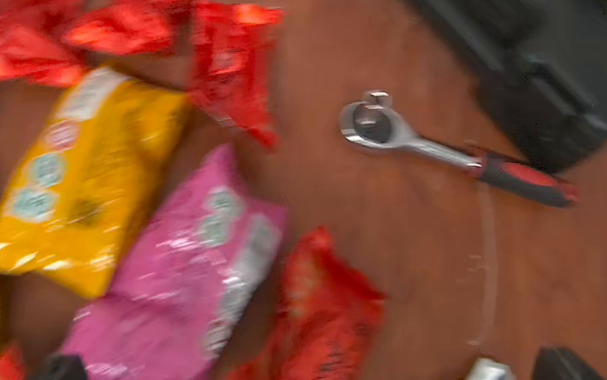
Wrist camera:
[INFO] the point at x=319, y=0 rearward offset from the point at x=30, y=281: 93 mm
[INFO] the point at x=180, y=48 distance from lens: 305 mm
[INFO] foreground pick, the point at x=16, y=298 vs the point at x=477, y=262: the point at x=16, y=298
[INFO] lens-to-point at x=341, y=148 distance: 304 mm
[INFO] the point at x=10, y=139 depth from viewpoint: 267 mm
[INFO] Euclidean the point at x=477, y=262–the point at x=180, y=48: 214 mm
